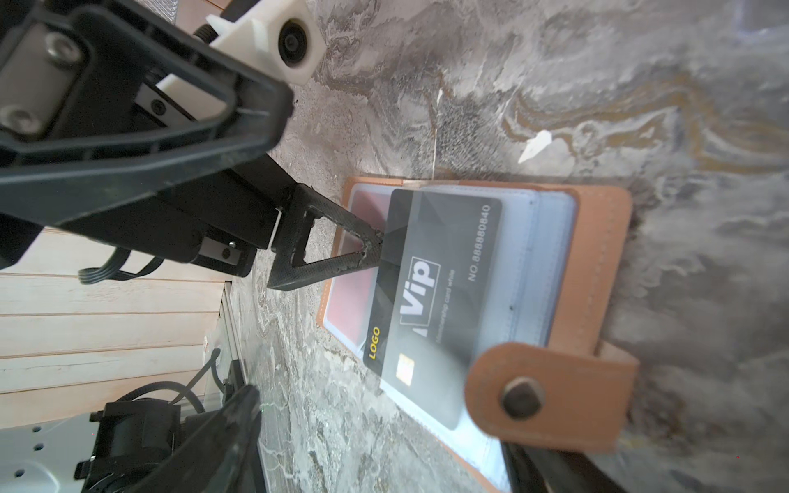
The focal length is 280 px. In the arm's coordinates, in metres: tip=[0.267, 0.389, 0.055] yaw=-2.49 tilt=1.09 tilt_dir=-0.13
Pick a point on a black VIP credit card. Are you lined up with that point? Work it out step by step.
Black VIP credit card: at (444, 273)
Where the gripper would land if it went straight down: (438, 386)
Error right in the image ≈ 0.008 m
Error up in the image ≈ 0.042 m
Image right, in the arm's axes = (cos(yaw), sin(yaw)) = (cos(-2.49), sin(-2.49)) = (-0.795, -0.606)
Image up, in the arm's axes = (-sin(yaw), cos(yaw)) = (0.606, -0.795)
Move = error right × image right + error up × image up = 0.008 × (-0.795, -0.606) + 0.042 × (0.606, -0.795) = (0.019, -0.038) m
Goal = tip + move = (0.267, 0.389) + (0.019, -0.038) = (0.286, 0.351) m
Distance to move = √(0.019² + (-0.038)²) = 0.042 m
Lined up (within 0.02 m)? 0.042 ≥ 0.02, so no
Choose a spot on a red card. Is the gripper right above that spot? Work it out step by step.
Red card: at (356, 307)
Where the gripper would land if it went straight down: (438, 386)
Error right in the image ≈ -0.062 m
Error up in the image ≈ 0.028 m
Image right, in the arm's axes = (cos(yaw), sin(yaw)) = (cos(-2.49), sin(-2.49)) = (-0.795, -0.606)
Image up, in the arm's axes = (-sin(yaw), cos(yaw)) = (0.606, -0.795)
Move = error right × image right + error up × image up = -0.062 × (-0.795, -0.606) + 0.028 × (0.606, -0.795) = (0.066, 0.015) m
Goal = tip + move = (0.267, 0.389) + (0.066, 0.015) = (0.333, 0.404) m
Distance to move = √(0.066² + 0.015²) = 0.068 m
Lined up (within 0.02 m)? 0.068 ≥ 0.02, so no
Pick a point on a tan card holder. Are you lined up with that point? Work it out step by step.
Tan card holder: at (598, 264)
Where the gripper would land if it went straight down: (438, 386)
Error right in the image ≈ 0.057 m
Error up in the image ≈ 0.041 m
Image right, in the arm's axes = (cos(yaw), sin(yaw)) = (cos(-2.49), sin(-2.49)) = (-0.795, -0.606)
Image up, in the arm's axes = (-sin(yaw), cos(yaw)) = (0.606, -0.795)
Move = error right × image right + error up × image up = 0.057 × (-0.795, -0.606) + 0.041 × (0.606, -0.795) = (-0.020, -0.067) m
Goal = tip + move = (0.267, 0.389) + (-0.020, -0.067) = (0.247, 0.322) m
Distance to move = √((-0.020)² + (-0.067)²) = 0.070 m
Lined up (within 0.02 m)? 0.070 ≥ 0.02, so no
